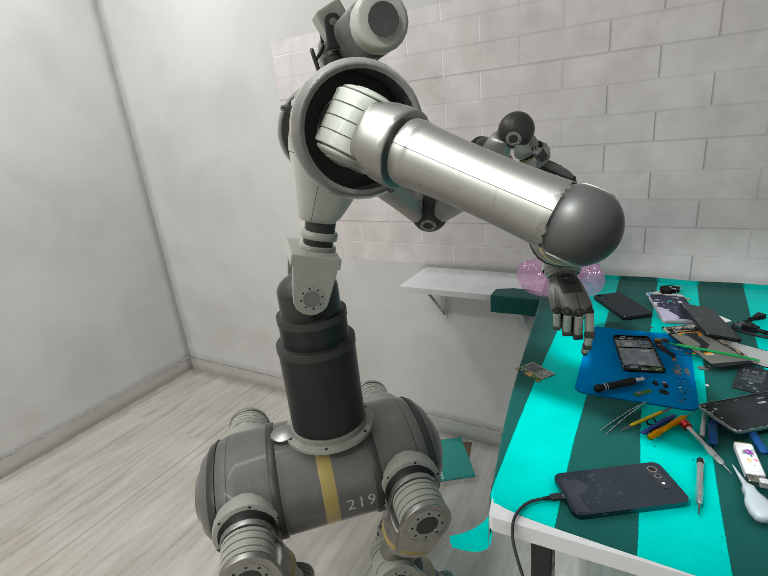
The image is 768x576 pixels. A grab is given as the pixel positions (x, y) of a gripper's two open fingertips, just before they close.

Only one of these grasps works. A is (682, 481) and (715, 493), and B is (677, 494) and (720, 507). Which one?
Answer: A

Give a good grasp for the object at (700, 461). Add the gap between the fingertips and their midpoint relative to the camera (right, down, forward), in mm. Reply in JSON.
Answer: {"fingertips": [[686, 482], [710, 488]], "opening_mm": 26, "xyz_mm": [421, 264, 636]}

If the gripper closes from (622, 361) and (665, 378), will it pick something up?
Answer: No

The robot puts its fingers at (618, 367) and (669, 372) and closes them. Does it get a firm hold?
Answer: Yes

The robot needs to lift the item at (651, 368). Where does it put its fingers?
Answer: [[615, 359], [665, 362]]

